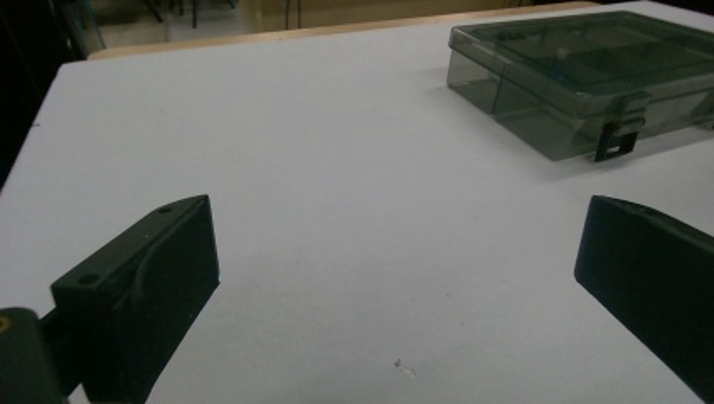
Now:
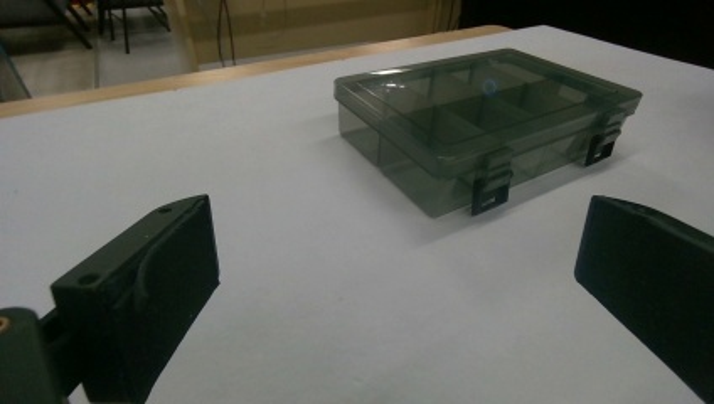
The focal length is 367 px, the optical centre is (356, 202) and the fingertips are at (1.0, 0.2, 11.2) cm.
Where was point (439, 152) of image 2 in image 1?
[576, 90]
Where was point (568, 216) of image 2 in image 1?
[697, 170]
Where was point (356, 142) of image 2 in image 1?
[465, 92]
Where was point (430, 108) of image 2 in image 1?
[552, 57]
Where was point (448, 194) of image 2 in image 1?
[570, 140]
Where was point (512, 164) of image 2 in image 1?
[646, 111]
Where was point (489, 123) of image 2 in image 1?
[617, 73]
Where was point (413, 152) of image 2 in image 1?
[544, 92]
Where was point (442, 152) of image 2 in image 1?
[579, 90]
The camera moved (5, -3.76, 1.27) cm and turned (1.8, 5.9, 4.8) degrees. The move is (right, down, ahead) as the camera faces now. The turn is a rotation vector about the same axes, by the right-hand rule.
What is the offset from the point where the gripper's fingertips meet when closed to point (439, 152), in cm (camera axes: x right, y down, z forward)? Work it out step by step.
Match in image 1: (576, 90)
Lens distortion: small
Without the rotation = (576, 90) rotated by (-1.8, -5.9, -4.8) degrees = (517, 93)
Shift in x = 517 - 439 = 78 px
Pixels from centre = 517 - 356 = 161 px
Depth = (focal length * move right - pixels from centre * move ahead) / shift = (367 * 5 - 161 * 1.27) / 78 = (1835 - 204.47) / 78 = 1630.53 / 78 = 20.9 cm
Right of the camera = (x - centre x) * depth / focal length = (439 - 356) * 20.9 / 367 = 4.7 cm
Down from the camera = (y - centre y) * depth / focal length = (152 - 202) * 20.9 / 367 = -2.8 cm
Offset = (right, down, depth) - fingertips = (4.7, -2.8, 20.9) - (1.0, 0.2, 11.2) = (3.7, -3.0, 9.7) cm
Is that point where the fingertips would close? no
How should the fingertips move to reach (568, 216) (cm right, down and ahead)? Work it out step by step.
Match in image 1: (697, 170)
Lens distortion: small
Without the rotation = (697, 170) rotated by (-1.8, -5.9, -4.8) degrees = (629, 159)
Shift in x = 629 - 568 = 61 px
Pixels from centre = 629 - 356 = 273 px
Depth = (focal length * move right - pixels from centre * move ahead) / shift = (367 * 5 - 273 * 1.27) / 61 = (1835 - 346.71) / 61 = 1488.29 / 61 = 24.4 cm
Right of the camera = (x - centre x) * depth / focal length = (568 - 356) * 24.4 / 367 = 14.1 cm
Down from the camera = (y - centre y) * depth / focal length = (216 - 202) * 24.4 / 367 = 0.9 cm
Offset = (right, down, depth) - fingertips = (14.1, 0.9, 24.4) - (1.0, 0.2, 11.2) = (13.1, 0.7, 13.2) cm
Is that point where the fingertips would close? no
